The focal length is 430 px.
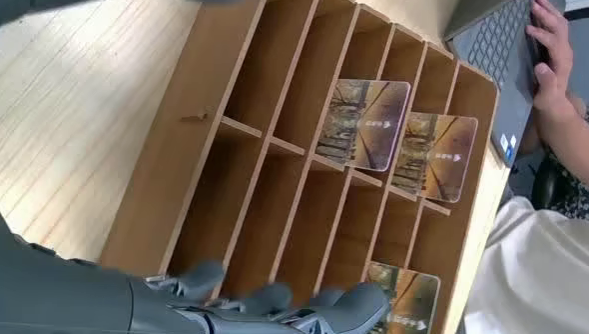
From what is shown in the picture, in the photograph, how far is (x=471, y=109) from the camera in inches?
10.57

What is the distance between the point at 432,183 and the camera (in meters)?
0.235

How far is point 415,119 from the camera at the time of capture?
24.8 cm

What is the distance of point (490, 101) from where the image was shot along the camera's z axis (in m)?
0.263

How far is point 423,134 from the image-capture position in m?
0.244

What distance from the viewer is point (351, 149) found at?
0.229m

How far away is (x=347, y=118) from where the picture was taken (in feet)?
0.773
